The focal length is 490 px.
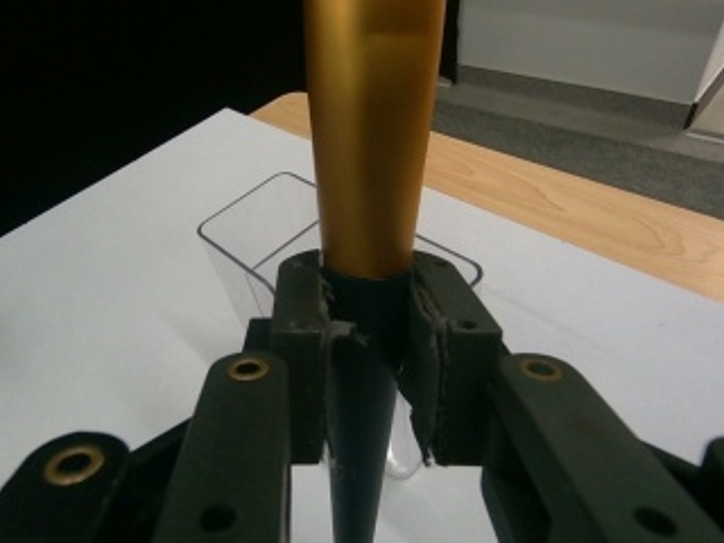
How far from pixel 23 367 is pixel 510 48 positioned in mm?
1803

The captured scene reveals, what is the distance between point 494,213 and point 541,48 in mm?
1509

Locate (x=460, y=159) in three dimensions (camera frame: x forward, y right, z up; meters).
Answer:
(0.466, 0.090, 0.104)

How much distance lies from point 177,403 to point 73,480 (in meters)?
0.25

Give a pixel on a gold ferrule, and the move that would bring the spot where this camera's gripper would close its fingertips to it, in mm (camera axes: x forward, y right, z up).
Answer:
(372, 136), offset (-35, 3, 30)

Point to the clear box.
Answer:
(250, 238)

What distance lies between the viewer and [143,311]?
1.131 feet

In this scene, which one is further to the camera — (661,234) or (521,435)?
(661,234)

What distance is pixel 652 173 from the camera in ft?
4.70

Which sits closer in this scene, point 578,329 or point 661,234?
point 578,329

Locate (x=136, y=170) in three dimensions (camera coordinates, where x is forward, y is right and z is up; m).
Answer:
(0.489, -0.234, 0.105)

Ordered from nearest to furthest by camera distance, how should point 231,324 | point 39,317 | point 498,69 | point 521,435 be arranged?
1. point 521,435
2. point 231,324
3. point 39,317
4. point 498,69

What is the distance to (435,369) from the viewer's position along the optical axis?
0.08 metres

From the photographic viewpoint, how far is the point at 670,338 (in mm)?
283

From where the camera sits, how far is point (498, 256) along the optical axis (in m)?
0.34

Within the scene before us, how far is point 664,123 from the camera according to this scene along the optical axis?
1556 mm

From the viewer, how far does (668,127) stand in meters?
1.56

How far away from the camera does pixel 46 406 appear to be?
11.68 inches

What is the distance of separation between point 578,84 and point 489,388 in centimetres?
183.2
